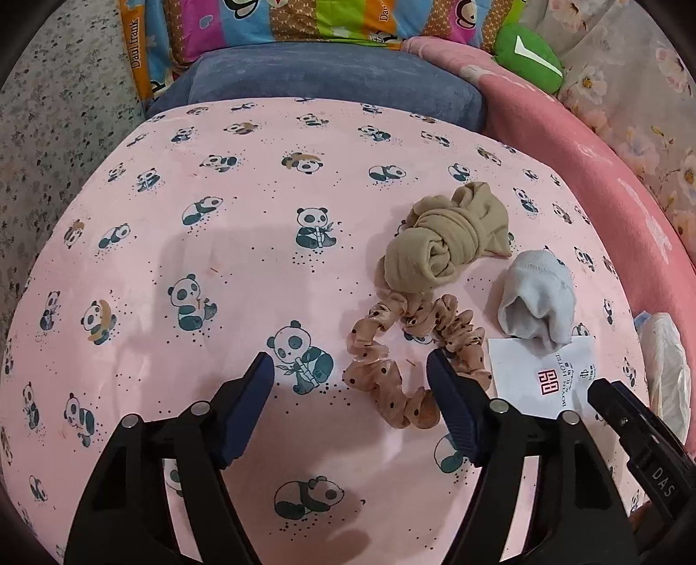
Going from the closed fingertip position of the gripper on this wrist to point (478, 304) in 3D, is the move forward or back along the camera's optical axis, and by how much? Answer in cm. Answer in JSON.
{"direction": "forward", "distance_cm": 2.7}

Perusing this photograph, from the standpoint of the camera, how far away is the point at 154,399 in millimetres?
102

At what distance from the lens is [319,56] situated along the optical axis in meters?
0.462

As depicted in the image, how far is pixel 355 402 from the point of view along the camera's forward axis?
0.120 m

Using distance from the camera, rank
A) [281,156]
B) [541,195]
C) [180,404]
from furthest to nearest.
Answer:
[541,195] → [281,156] → [180,404]

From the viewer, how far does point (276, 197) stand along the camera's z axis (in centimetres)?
18.0

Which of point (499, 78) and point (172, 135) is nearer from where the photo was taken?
point (172, 135)

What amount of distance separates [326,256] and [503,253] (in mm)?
130

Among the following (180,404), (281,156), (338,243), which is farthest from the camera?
(281,156)

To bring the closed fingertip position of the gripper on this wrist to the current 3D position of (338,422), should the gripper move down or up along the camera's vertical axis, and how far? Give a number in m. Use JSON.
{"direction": "down", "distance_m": 0.031}

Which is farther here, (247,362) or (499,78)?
(499,78)

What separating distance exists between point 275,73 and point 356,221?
40.9 centimetres

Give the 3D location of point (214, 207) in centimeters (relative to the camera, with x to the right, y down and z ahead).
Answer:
(-9.7, -5.4, 17.0)

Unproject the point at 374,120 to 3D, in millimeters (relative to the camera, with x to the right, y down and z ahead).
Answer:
(29, -187, 268)

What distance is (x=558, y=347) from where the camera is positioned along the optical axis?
122 mm

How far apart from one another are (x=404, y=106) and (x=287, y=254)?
0.532m

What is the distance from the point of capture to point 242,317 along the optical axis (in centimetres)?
13.3

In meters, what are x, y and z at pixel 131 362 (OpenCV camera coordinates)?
(-0.122, 0.045, 0.108)

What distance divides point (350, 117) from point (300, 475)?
1.059 ft

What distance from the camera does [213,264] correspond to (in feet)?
0.479

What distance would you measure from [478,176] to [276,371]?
254mm

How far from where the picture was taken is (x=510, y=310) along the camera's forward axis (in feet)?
0.453

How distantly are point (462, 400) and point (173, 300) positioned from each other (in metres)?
0.151

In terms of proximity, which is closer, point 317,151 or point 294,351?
point 294,351

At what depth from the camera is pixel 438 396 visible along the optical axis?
0.323 feet

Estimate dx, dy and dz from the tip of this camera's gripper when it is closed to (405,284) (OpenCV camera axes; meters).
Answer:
(0.029, -0.033, 0.002)

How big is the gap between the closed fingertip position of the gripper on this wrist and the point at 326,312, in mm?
25
